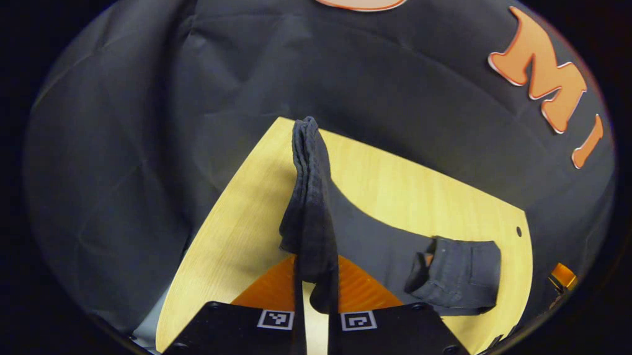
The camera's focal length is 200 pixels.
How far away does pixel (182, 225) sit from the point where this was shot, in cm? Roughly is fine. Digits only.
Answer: 69
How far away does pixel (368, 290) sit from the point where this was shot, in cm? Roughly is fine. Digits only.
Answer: 9
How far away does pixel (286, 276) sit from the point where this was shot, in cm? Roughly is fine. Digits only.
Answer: 10
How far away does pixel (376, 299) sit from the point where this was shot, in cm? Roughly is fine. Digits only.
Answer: 8
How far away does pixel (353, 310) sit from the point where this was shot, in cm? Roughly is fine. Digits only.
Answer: 7
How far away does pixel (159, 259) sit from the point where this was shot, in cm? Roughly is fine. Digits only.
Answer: 56
